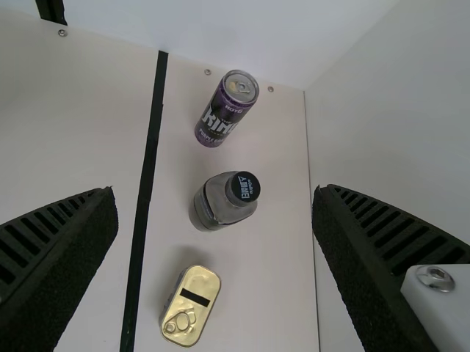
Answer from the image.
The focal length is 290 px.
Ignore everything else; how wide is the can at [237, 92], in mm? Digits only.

52

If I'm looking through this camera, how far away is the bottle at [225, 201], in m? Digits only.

0.349

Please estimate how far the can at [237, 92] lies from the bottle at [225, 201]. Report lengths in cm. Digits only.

15.3

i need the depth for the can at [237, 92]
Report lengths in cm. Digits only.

39.5

